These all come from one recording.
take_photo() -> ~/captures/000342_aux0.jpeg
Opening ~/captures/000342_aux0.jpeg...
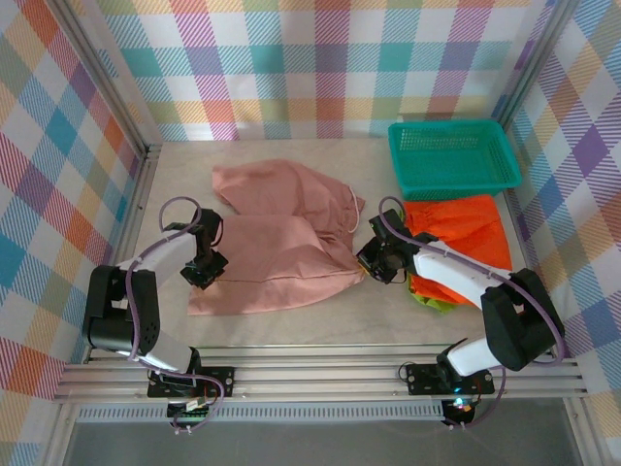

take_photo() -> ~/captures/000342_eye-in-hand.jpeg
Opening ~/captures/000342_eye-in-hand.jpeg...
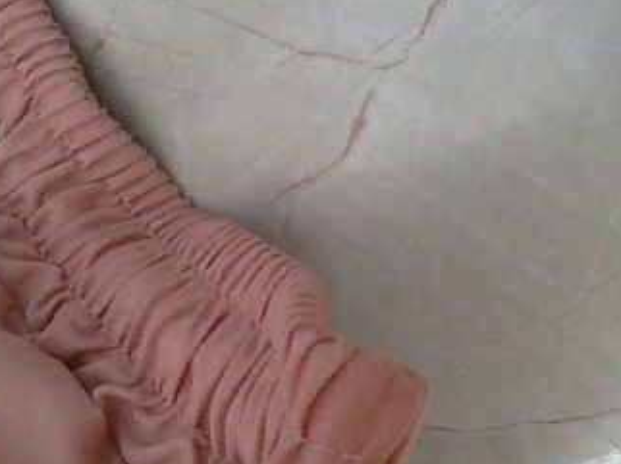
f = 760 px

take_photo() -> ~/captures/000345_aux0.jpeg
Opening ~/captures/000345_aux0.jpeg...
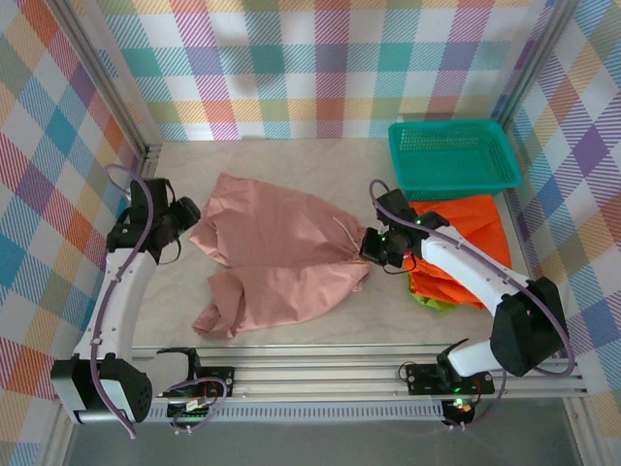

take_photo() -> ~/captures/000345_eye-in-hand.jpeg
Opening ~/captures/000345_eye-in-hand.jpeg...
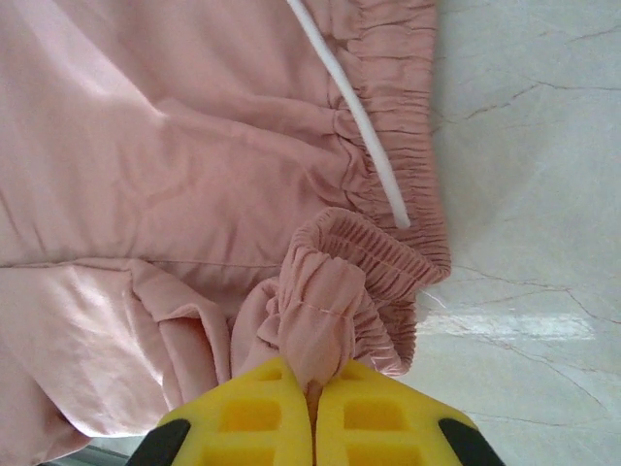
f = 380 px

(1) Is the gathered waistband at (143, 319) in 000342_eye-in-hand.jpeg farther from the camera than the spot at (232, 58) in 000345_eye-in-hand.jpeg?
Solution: Nope.
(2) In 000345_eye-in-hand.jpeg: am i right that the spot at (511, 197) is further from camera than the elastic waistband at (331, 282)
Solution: Yep.
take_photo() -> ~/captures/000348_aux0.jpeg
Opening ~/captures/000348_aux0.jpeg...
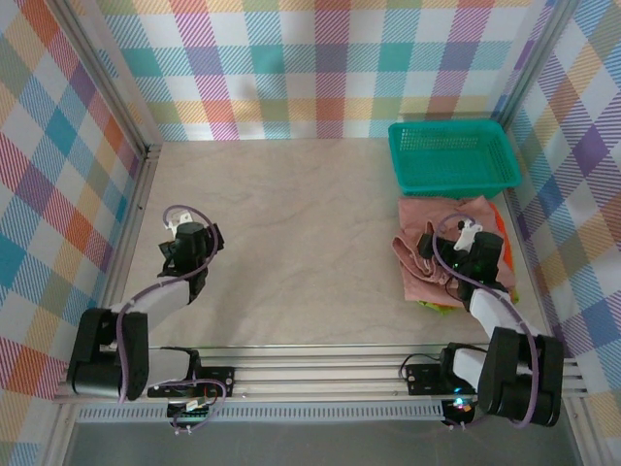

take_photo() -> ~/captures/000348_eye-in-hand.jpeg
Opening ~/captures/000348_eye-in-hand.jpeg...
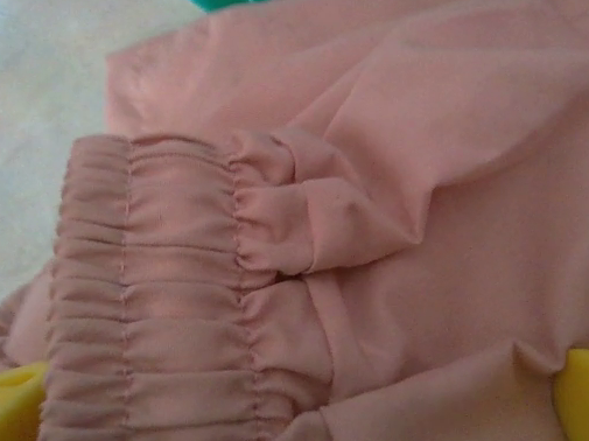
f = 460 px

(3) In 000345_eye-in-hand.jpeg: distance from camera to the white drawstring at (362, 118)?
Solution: ~16.8 centimetres.
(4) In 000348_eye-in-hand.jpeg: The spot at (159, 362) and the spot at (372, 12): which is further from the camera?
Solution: The spot at (372, 12).
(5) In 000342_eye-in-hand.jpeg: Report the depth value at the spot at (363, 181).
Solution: ~12.9 centimetres.
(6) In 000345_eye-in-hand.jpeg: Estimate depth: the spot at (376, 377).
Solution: ~7.8 centimetres.
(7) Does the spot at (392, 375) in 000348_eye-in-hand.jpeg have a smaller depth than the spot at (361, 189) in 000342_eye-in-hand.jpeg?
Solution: Yep.
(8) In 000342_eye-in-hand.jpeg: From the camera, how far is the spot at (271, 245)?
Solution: ~13.6 centimetres.
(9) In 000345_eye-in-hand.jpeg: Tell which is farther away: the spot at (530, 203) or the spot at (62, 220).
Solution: The spot at (62, 220).
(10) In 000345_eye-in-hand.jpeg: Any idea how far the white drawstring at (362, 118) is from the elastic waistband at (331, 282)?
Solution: ~10.8 centimetres.
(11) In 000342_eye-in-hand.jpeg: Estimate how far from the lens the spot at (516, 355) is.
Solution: ~12.6 centimetres.
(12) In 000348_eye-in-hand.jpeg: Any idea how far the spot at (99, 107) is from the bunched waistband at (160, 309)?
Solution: ~28.7 centimetres.
